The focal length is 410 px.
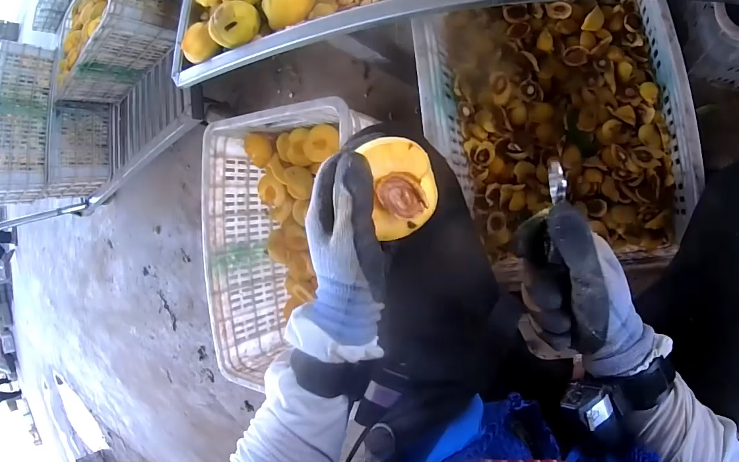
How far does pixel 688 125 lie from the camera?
35.6 centimetres

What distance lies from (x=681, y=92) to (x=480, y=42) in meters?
0.32

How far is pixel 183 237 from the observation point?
4.225 feet

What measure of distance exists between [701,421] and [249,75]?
1.17 m

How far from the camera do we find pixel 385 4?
0.35 metres

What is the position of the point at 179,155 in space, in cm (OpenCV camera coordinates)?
(-67.9, -25.3, 130.1)

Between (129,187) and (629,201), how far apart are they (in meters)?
1.76

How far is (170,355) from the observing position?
1432 millimetres

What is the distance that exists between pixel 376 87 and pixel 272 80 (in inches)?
13.23

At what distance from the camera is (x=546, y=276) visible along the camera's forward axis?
0.26m

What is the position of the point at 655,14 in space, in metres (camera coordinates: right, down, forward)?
(0.357, -0.285, 0.370)

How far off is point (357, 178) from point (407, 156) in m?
0.04

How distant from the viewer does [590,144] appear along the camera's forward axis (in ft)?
1.68

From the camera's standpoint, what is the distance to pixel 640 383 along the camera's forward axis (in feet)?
0.77

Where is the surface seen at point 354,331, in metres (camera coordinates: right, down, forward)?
(-0.012, 0.075, 0.299)

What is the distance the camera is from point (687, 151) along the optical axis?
367mm

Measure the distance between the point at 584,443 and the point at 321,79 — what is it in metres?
0.92

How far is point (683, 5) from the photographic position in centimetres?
45.4
